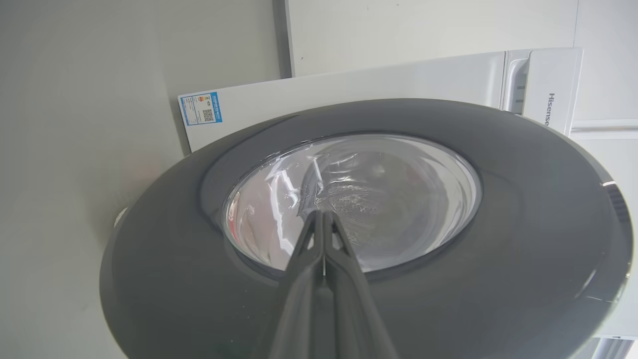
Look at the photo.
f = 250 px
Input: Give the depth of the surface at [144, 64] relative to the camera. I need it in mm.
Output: 515 millimeters.
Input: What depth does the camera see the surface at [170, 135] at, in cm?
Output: 56 centimeters.
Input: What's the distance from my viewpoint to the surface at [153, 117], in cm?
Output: 53 centimeters.
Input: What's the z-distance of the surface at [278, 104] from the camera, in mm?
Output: 488 millimeters.
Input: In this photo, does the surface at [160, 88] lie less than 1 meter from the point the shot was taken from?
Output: Yes.
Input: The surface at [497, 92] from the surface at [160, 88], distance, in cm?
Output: 67 centimeters.
